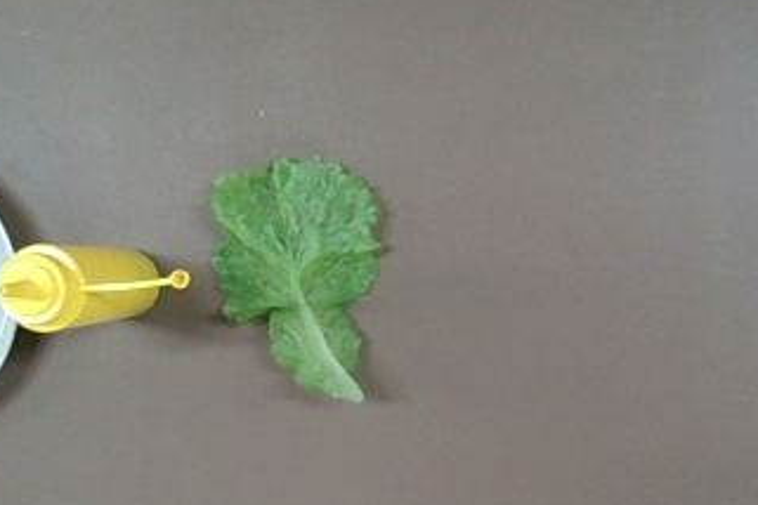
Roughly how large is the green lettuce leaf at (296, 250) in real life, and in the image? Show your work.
True size ≈ 14.9 cm
Endpoints: (296, 159), (296, 381)
Size in the image = 381 - 159 = 222 px
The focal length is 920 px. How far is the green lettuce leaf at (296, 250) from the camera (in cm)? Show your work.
Depth = focal length * true size / size in the image = 920 * 14.9 / 222 = 61.7 cm
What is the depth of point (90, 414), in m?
0.645
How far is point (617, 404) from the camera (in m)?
0.636
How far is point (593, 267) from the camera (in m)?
0.626
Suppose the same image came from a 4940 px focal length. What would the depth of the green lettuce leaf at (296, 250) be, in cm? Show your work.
Depth = focal length * true size / size in the image = 4940 * 14.9 / 222 = 331.6 cm
